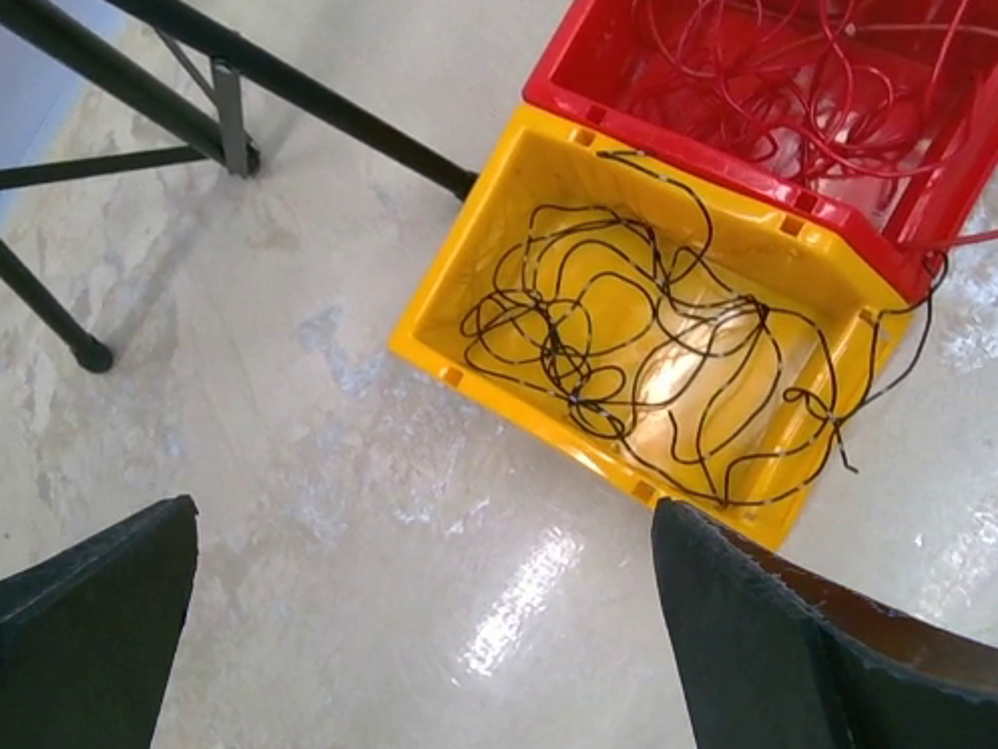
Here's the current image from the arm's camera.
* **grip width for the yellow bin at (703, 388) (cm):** 12
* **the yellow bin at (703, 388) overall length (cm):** 17
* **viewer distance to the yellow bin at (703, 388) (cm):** 36
